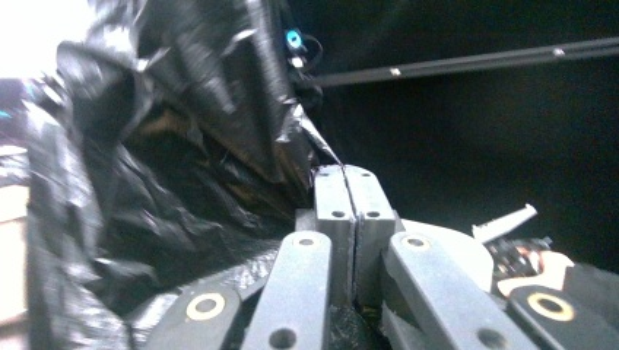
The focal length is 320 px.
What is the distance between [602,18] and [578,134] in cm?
30.3

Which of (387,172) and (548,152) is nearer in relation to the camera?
(548,152)

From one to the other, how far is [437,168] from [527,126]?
0.34 metres

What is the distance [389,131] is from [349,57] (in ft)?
1.19

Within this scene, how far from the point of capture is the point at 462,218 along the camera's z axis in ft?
3.99

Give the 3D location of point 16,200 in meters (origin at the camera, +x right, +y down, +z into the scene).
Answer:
(-1.067, 0.093, 1.143)

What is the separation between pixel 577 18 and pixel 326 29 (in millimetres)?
887

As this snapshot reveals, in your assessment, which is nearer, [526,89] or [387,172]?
[526,89]

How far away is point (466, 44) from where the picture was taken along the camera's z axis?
1.03 meters

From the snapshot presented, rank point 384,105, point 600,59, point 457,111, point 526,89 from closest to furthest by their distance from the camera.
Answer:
point 600,59 < point 526,89 < point 457,111 < point 384,105

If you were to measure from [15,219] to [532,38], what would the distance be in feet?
5.93

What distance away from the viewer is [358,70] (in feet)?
4.40

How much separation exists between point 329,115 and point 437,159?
0.56 meters

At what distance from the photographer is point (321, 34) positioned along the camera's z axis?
4.694ft

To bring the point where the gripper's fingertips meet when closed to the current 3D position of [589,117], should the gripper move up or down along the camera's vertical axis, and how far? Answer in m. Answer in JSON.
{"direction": "up", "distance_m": 0.169}

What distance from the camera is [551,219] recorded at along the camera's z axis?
1.02 m

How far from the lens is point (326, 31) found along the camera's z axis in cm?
140.9

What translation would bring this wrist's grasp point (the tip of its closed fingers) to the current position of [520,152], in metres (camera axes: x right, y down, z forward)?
(0.671, -0.081, 0.906)

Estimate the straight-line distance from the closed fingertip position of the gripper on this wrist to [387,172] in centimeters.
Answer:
132.6

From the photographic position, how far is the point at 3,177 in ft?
4.71

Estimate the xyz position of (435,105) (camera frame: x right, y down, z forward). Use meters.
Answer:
(0.461, -0.255, 1.162)

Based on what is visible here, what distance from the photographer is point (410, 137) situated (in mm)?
1273

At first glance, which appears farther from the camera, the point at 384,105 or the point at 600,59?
the point at 384,105

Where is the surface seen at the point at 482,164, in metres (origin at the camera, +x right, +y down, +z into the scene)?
(0.607, -0.039, 1.113)

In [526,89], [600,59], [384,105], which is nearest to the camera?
[600,59]

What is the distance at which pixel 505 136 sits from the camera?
3.390ft
